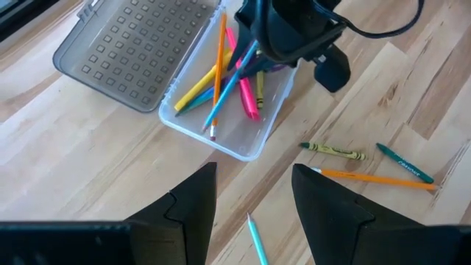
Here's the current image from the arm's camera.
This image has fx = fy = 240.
<question>If the orange pencil near (377, 177) is handed over to where the light blue pencil near (257, 239) sits, which way does it travel in the image, left or right?</question>
<answer>left</answer>
<question>To carry something from the green crayon over to the light blue pencil near (257, 239), which direction in the camera image does the arm travel, left or right?</question>
<answer>left</answer>
<question>To blur out the green crayon for privacy, which half of the image can stay sharp, right or left?</question>
<answer>left</answer>
<question>If each object's y is its pixel distance from the top edge of the image, which is nearer zero, the light blue pencil near (257, 239) or the green crayon?</question>
<answer>the green crayon</answer>
